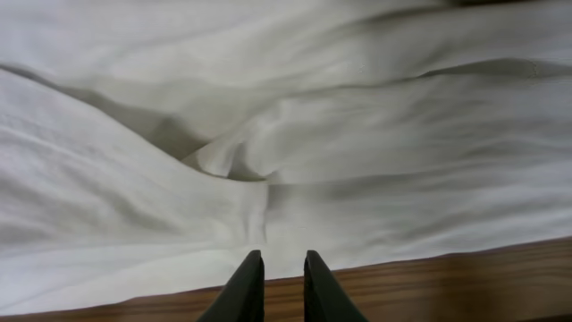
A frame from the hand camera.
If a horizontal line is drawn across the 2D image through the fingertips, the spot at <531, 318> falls below it.
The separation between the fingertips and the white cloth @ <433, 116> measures 9.6 cm.
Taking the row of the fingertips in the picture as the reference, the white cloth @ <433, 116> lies above it.
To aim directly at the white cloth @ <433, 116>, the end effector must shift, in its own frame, up.
